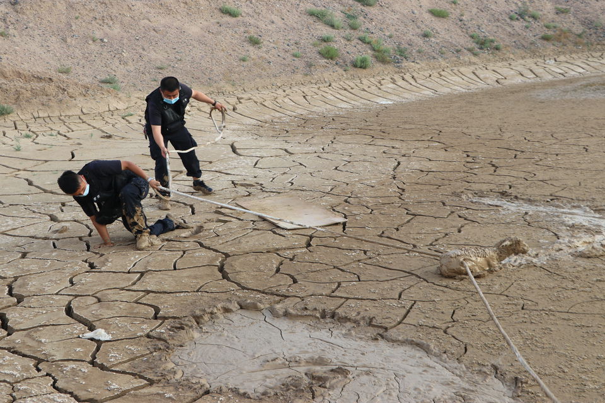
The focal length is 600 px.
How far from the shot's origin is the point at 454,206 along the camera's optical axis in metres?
5.12

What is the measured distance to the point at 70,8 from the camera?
1166 centimetres

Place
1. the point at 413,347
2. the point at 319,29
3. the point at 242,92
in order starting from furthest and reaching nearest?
the point at 319,29, the point at 242,92, the point at 413,347

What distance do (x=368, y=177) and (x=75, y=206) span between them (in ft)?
9.62

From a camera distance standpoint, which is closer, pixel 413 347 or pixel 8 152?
pixel 413 347

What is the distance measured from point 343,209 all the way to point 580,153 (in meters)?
3.05

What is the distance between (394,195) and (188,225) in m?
1.91

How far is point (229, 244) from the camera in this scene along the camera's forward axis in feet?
14.9

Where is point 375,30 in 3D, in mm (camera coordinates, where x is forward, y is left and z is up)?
(14211, -1735, 4078)

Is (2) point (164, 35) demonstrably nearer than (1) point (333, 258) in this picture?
No

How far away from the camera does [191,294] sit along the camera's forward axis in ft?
12.2

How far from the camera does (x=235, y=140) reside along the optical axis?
8352 mm

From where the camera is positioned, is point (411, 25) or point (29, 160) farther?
point (411, 25)

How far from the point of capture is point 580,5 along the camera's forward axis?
17656mm

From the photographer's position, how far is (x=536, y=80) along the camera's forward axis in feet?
42.1

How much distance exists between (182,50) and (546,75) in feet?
25.9

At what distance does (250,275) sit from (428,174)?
290cm

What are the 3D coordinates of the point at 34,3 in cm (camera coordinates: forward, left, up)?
(1139, 512, 379)

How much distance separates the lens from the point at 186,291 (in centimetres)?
377

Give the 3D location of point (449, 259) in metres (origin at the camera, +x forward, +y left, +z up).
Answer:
(3.67, -0.90, -0.36)

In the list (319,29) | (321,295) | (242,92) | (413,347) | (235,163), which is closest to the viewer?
(413,347)

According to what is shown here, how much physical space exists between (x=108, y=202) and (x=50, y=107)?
586cm

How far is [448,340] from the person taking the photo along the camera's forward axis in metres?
3.04
